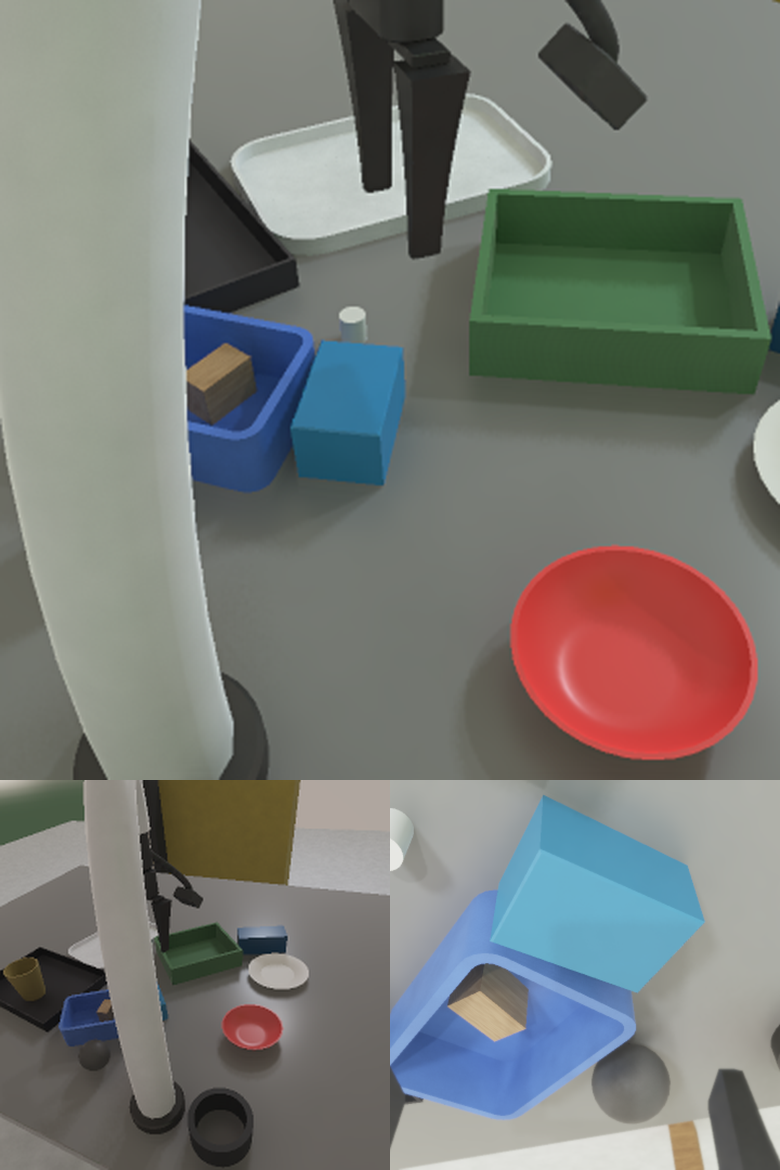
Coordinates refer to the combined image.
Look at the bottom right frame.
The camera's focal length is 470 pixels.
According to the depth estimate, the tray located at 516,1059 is 14.2 in from the camera.
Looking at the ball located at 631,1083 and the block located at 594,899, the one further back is the ball.
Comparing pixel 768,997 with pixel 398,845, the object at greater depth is pixel 768,997.
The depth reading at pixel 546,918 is 8.0 in.
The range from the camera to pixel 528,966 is 8.8 in.
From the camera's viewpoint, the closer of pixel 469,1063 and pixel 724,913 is pixel 724,913.
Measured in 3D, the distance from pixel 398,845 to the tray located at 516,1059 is 8.0 in.
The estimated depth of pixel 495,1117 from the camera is 13.2 in.
